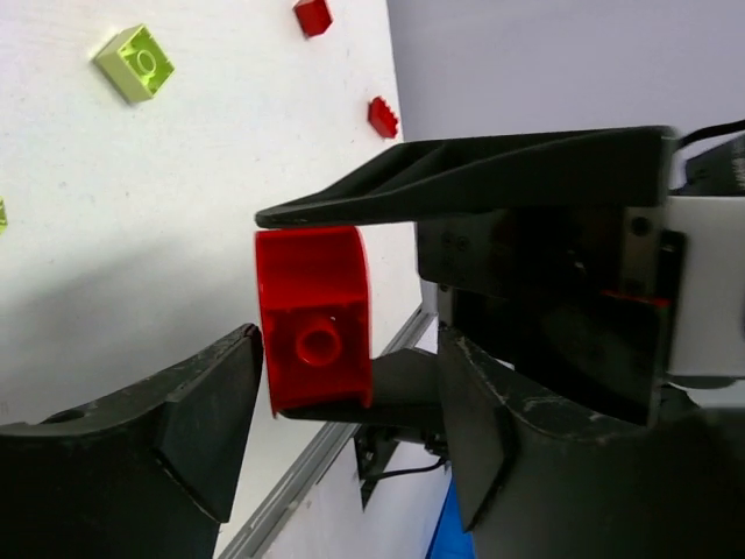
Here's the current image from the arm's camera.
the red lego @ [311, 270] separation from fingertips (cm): 2.7
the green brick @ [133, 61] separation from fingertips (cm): 23.9
